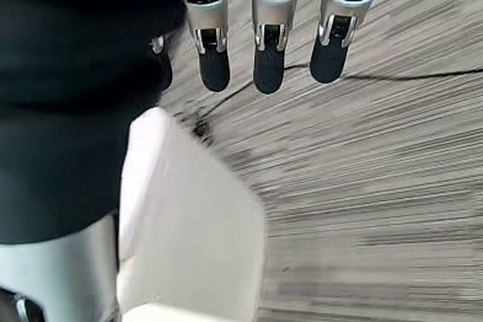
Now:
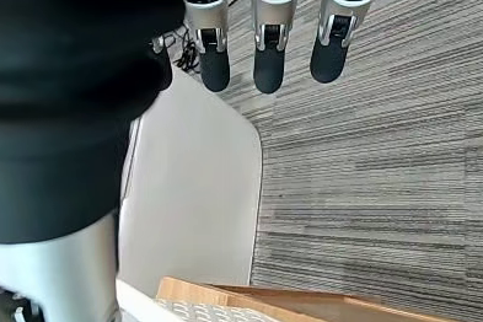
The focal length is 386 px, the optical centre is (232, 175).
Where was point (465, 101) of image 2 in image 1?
[473, 180]
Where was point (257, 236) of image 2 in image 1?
[260, 313]
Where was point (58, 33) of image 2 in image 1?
on the gripper
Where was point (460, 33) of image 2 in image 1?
[464, 120]
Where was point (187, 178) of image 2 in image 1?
[194, 241]
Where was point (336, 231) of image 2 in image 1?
[344, 307]
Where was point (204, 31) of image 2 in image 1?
on the gripper
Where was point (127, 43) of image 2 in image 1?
on the gripper
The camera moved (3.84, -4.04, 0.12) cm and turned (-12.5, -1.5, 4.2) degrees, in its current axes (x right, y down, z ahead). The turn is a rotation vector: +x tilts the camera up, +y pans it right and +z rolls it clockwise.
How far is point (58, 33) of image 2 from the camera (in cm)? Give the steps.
Match in image 1: it moves with the camera, so can't triangulate
Estimated depth ≈ 4.1 cm
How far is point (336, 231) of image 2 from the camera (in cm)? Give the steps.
Match in image 1: (344, 307)
Lens distortion: small
With the camera's turn undone = (344, 307) rotated by (12.5, 1.5, -4.2) degrees = (356, 210)
Disparity in y = 210 - 231 = -21 px
Pixels from centre = 210 - 175 = 35 px
Depth = (focal length × move down - pixels from centre × move ahead) / disparity = (386 × (-4.04) - 35 × 0.12) / (-21) = (-1559.44 - 4.2) / (-21) = -1563.64 / (-21) = 74.5 cm
